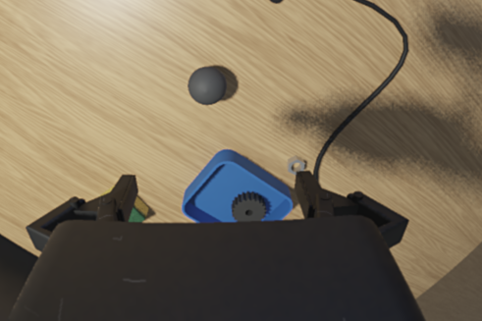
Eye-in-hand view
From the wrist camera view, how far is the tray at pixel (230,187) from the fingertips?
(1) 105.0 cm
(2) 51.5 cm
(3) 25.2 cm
3
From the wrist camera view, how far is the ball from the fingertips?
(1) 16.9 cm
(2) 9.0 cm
1
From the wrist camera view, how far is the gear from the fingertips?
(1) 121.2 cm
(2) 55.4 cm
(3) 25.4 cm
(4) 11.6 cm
3
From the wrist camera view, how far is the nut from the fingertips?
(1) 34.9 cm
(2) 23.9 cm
2
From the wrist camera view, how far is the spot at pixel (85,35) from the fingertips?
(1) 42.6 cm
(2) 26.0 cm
2
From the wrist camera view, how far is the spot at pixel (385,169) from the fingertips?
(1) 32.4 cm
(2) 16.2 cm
1
